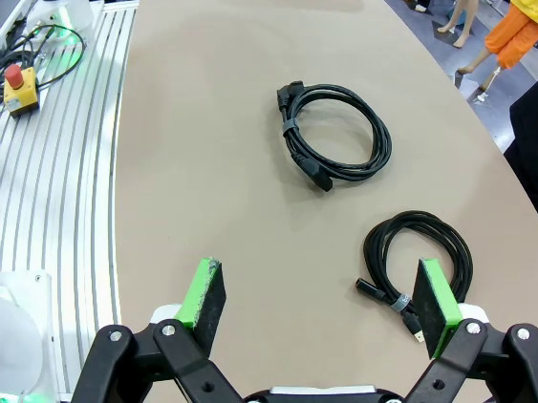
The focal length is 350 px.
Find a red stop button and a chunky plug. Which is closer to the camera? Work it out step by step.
Red stop button: at (21, 88), depth ≈ 50.9 cm
Chunky plug: at (313, 172), depth ≈ 38.8 cm
Comparison: 38.8 < 50.9
Answer: chunky plug
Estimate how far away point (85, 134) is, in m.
0.555
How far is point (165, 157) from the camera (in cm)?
39.6
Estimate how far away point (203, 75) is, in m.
0.491
